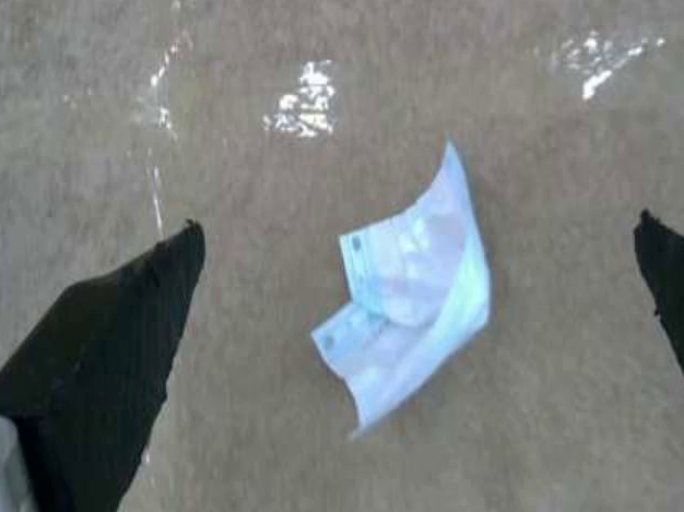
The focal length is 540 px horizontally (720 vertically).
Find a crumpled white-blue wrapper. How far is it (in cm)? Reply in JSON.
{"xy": [413, 289], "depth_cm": 32.0}
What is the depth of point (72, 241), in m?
0.37
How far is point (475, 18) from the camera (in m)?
0.35
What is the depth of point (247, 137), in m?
0.36
